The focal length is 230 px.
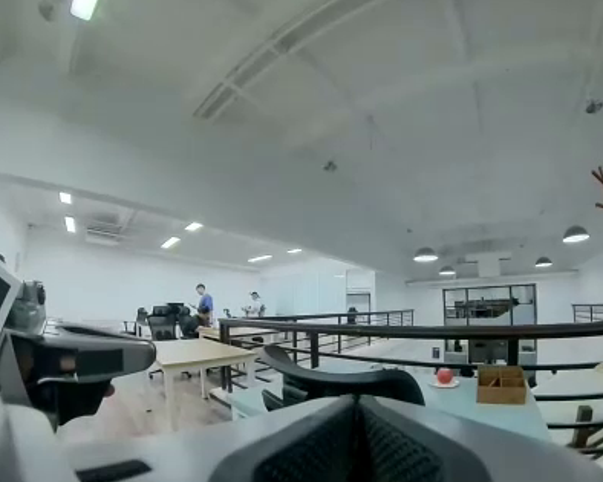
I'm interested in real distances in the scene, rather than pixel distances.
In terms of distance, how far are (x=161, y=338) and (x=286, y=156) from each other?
3782mm

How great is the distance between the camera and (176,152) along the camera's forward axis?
9.267 feet

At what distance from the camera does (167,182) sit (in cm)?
275.0

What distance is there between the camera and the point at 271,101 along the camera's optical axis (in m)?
2.980

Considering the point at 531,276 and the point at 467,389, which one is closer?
the point at 467,389

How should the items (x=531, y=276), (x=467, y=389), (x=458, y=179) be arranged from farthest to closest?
(x=531, y=276)
(x=458, y=179)
(x=467, y=389)

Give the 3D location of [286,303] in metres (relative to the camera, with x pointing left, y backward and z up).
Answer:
(0.446, -6.431, -1.754)

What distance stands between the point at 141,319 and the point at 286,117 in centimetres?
592.7

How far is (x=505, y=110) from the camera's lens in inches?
90.80

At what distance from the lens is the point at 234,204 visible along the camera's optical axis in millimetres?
3362

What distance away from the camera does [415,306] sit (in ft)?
20.742

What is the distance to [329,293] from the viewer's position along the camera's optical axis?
602.8 centimetres

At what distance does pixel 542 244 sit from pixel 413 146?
5809 mm

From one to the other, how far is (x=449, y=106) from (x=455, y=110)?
13.9 cm

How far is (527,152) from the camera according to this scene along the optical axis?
275.8cm

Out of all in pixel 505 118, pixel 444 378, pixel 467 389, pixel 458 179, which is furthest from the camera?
pixel 458 179

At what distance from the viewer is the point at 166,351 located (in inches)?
77.38

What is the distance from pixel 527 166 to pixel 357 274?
4.649m

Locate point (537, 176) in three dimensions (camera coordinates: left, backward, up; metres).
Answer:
(-4.481, -3.081, 1.529)

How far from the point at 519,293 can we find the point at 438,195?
4.328 meters

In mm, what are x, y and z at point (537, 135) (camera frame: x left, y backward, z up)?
(-3536, -2383, 1907)

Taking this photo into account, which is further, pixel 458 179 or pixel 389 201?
pixel 389 201

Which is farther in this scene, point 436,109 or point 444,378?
point 436,109
